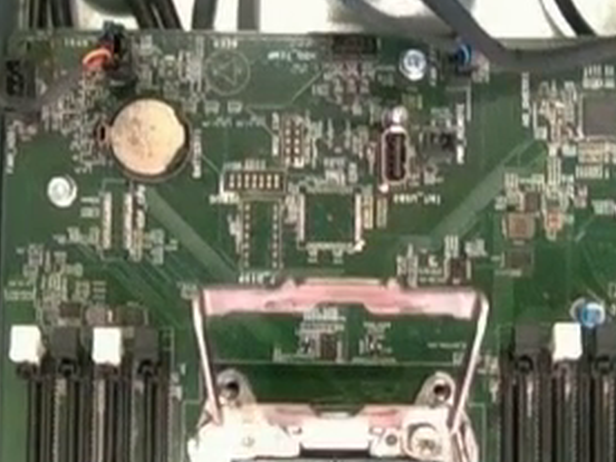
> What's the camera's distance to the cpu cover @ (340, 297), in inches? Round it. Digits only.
9
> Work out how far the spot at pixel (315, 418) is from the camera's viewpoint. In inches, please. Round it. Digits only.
9
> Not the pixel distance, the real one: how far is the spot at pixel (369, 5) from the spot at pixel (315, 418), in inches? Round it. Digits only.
5
